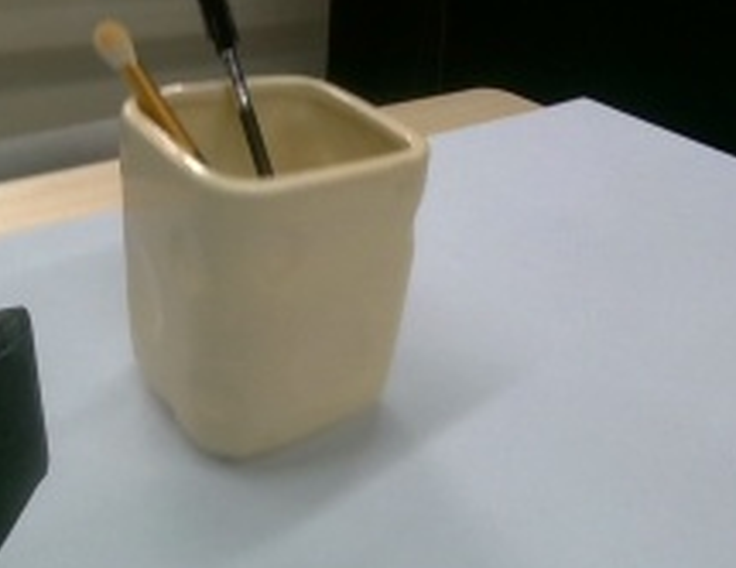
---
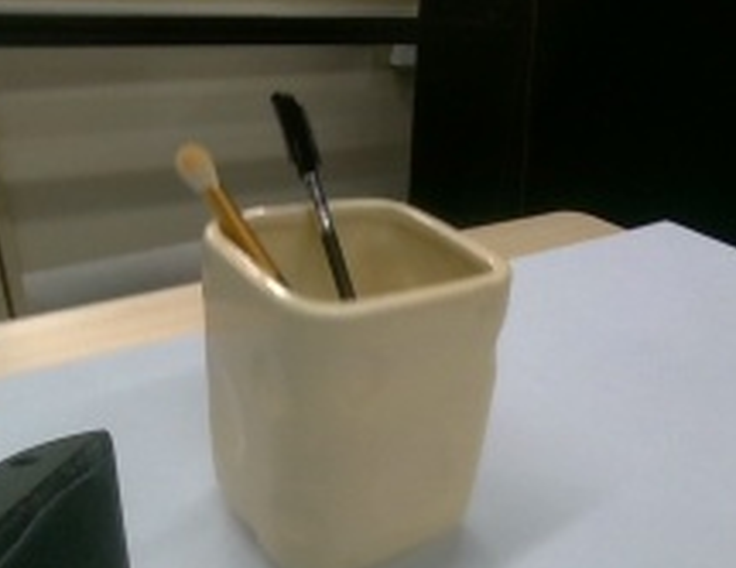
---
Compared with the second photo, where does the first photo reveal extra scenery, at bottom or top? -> bottom
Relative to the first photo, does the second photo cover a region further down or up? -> up
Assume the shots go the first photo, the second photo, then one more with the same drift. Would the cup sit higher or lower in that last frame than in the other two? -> lower
